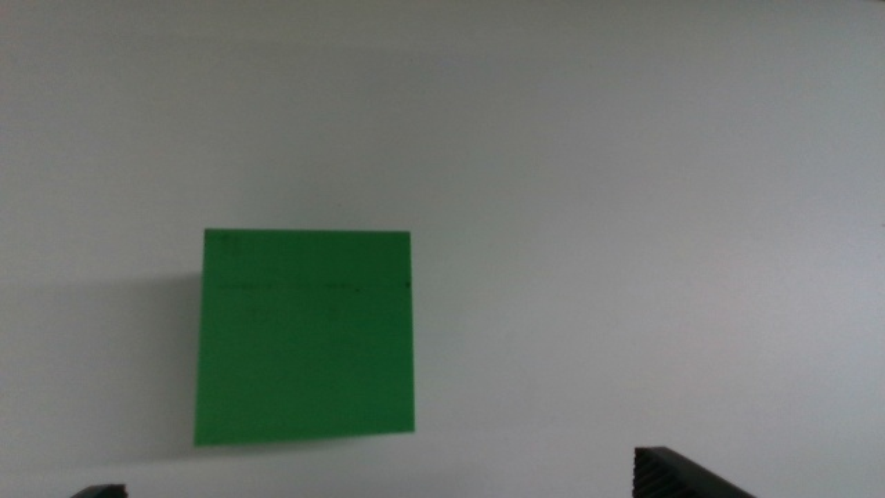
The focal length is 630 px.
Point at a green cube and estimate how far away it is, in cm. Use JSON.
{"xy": [306, 378], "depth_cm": 15.0}
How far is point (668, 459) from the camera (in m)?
0.109
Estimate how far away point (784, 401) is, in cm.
21.1
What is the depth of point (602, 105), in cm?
22.0
